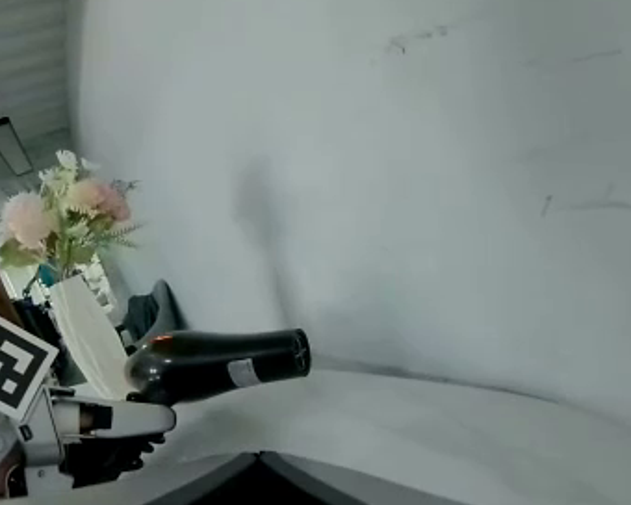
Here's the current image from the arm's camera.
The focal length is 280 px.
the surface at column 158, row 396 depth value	215 mm
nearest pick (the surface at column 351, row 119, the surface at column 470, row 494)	the surface at column 470, row 494
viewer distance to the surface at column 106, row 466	147 mm
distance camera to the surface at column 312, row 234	401 mm
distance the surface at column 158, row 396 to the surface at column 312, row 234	284 mm
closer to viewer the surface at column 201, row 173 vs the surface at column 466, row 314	the surface at column 466, row 314
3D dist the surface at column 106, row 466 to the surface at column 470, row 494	291 mm
